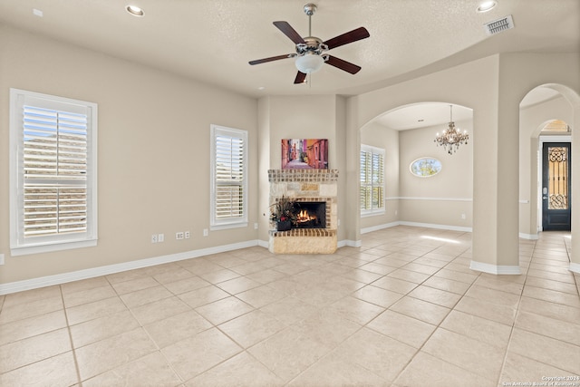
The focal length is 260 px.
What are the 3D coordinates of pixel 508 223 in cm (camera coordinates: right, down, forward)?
(314, 43, 379)

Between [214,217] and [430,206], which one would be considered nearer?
[214,217]

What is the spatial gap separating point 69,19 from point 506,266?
252 inches

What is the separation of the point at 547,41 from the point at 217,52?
433 centimetres

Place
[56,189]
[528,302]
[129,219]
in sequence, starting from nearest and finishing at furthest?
[528,302]
[56,189]
[129,219]

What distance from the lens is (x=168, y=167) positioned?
14.6 ft

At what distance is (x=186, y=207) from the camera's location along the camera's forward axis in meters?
4.68

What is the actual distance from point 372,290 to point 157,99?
4300 mm

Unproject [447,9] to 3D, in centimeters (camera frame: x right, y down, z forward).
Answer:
(164, -192, 276)

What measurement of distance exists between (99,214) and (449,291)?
15.5 ft

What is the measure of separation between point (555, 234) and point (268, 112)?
800cm

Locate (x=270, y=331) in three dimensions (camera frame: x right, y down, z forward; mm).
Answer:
(-170, 1202, 2307)

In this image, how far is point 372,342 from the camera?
214 centimetres

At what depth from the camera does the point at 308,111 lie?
546cm

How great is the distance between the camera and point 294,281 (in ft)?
11.6

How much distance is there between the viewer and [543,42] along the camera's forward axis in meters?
3.42

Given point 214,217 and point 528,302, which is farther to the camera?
point 214,217

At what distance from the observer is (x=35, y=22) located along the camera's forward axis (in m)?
3.03

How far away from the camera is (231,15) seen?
9.50 ft

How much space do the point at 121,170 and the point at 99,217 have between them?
727 millimetres

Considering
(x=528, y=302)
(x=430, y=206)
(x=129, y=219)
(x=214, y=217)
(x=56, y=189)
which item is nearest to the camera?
(x=528, y=302)

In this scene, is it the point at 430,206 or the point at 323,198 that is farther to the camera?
the point at 430,206

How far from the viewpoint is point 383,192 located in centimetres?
829
